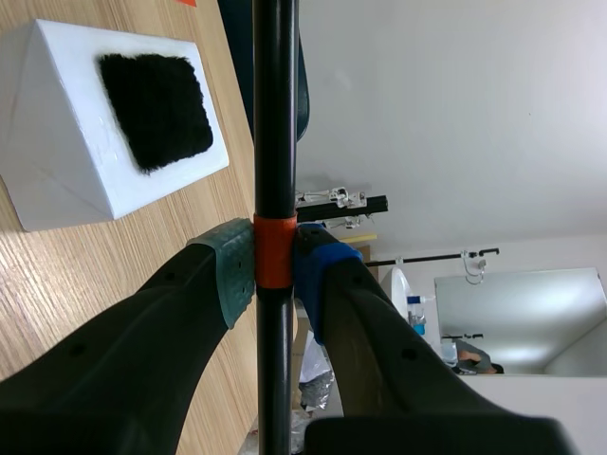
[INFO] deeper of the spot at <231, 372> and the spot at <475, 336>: spot at <475, 336>
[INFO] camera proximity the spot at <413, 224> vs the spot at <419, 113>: spot at <419, 113>
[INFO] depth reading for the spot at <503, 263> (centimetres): 235
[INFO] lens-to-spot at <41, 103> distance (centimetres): 20
